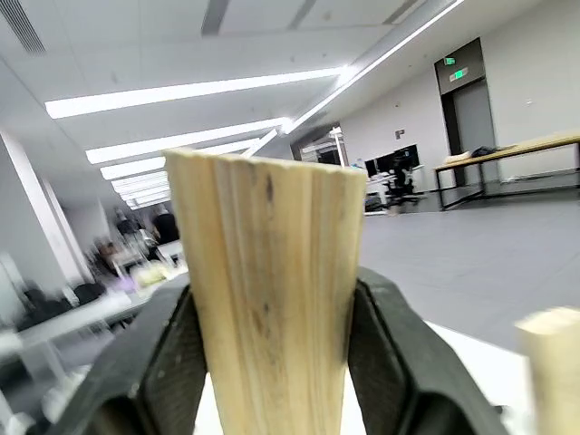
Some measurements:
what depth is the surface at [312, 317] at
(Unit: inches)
2.8 inches

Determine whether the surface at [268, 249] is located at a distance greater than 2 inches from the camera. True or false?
true

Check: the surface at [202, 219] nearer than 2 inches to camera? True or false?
false

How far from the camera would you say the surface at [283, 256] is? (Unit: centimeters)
6.3 centimeters

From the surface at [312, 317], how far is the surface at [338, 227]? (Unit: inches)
0.9 inches

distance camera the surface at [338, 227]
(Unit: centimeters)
6.4 centimeters

